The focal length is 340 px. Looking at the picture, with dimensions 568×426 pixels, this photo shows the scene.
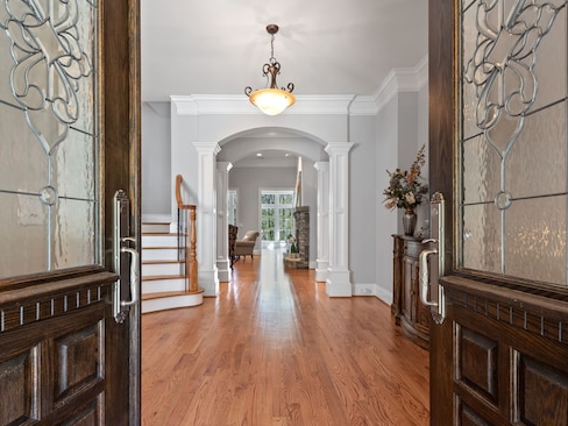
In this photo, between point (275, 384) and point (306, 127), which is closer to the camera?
point (275, 384)

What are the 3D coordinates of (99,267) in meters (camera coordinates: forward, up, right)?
(1.00, -0.16, -0.55)

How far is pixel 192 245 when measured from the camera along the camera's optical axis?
4.45 m

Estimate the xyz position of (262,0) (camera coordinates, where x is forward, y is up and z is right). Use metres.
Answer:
(2.89, 1.76, -0.18)

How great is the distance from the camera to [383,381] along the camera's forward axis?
7.31 ft

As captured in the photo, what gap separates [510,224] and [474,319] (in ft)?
0.92

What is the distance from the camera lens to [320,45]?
3.59 metres

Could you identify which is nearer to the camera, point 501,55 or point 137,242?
point 501,55

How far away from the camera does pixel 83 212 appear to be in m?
0.98

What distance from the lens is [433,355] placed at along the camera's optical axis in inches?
47.0

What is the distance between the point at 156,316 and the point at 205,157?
2.34 metres

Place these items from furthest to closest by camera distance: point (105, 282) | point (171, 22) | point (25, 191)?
1. point (171, 22)
2. point (105, 282)
3. point (25, 191)

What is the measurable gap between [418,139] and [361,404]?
3265 millimetres

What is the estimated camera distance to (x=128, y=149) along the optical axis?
3.70 feet

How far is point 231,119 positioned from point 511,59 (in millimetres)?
4440

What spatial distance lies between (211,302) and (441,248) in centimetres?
392

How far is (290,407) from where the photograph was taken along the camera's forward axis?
1879mm

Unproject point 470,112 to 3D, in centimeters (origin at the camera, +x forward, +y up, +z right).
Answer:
(106, 30, 56)

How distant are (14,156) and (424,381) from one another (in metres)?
2.46

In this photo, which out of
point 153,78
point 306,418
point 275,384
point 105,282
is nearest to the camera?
point 105,282

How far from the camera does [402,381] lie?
2.23 m

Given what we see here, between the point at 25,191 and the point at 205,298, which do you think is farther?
the point at 205,298

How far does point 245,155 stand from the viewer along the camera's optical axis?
664 cm
